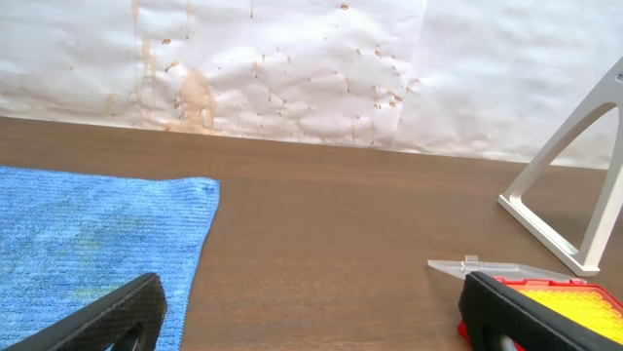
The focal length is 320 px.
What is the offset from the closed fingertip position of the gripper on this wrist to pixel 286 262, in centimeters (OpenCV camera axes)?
(-2.1, 5.7, 24.7)

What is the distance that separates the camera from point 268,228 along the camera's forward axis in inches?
15.32

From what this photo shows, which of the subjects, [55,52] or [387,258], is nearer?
[387,258]

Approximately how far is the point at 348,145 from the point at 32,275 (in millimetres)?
519

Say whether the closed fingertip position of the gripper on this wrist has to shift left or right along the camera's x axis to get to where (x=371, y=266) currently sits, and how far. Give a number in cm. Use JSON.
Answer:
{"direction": "right", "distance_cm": 7.4}

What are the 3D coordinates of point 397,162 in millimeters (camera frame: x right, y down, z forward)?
(178, -28, 610)

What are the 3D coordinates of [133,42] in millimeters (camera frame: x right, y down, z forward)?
(-288, -225, 525)

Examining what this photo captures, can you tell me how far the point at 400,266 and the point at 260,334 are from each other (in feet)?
0.585

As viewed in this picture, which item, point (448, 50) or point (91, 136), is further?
point (448, 50)

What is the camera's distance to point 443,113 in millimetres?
638

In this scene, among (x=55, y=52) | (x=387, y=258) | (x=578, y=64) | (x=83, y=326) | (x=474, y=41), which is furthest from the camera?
(x=578, y=64)

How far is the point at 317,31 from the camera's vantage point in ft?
1.787

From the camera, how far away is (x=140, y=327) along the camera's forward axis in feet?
0.293

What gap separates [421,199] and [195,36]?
462 millimetres

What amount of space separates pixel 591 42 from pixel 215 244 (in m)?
0.774

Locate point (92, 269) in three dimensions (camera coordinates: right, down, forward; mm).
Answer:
(-201, 88, 297)

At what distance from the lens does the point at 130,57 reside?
535 millimetres

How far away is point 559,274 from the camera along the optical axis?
0.388 m

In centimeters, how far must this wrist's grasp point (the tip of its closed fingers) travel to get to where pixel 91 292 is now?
26.8

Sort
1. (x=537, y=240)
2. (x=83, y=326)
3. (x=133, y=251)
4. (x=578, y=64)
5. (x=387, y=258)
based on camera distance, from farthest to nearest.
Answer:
1. (x=578, y=64)
2. (x=537, y=240)
3. (x=387, y=258)
4. (x=133, y=251)
5. (x=83, y=326)

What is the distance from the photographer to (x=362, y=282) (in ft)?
1.097

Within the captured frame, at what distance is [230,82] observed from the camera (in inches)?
22.44

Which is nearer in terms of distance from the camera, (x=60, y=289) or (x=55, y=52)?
(x=60, y=289)

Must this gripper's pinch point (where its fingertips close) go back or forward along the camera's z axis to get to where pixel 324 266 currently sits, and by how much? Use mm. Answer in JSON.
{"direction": "forward", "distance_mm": 249}

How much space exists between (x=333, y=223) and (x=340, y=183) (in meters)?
0.109

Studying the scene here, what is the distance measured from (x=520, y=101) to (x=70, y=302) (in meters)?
0.790

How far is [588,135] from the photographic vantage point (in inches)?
27.48
